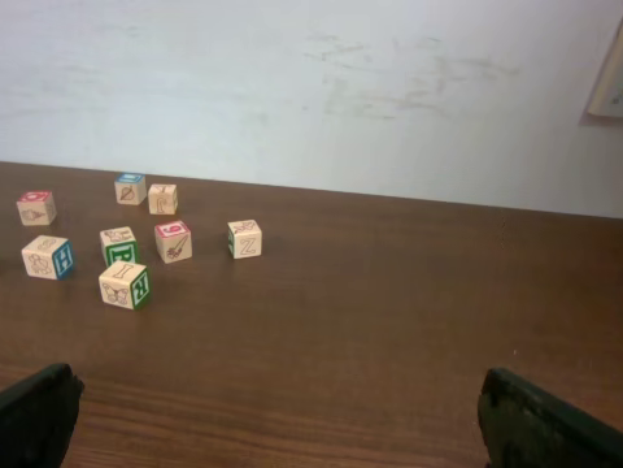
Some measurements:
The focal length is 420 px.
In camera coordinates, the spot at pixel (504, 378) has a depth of 9.0 cm.
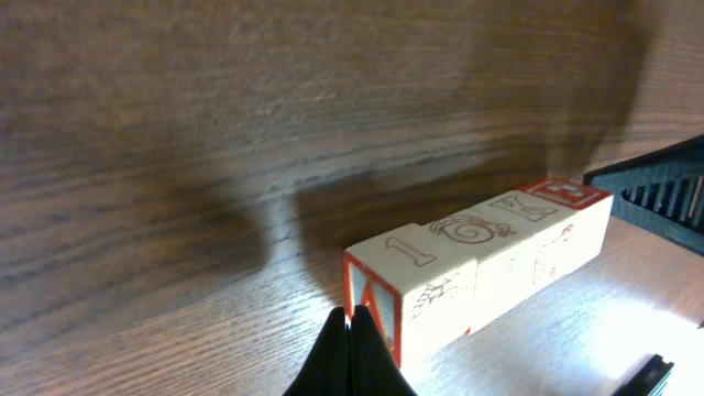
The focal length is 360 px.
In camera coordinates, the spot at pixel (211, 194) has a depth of 8.9 cm.
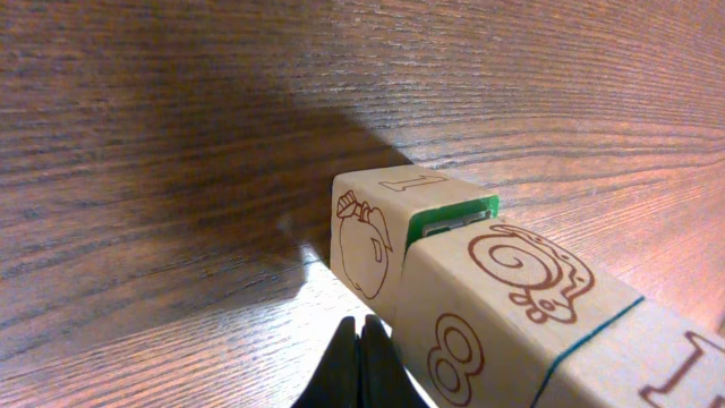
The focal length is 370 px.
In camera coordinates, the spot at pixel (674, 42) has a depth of 18.4 cm.
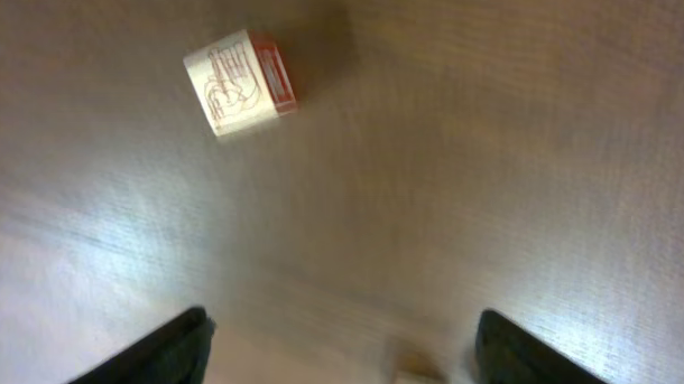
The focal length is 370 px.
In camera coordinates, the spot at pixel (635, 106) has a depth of 14.4 cm.
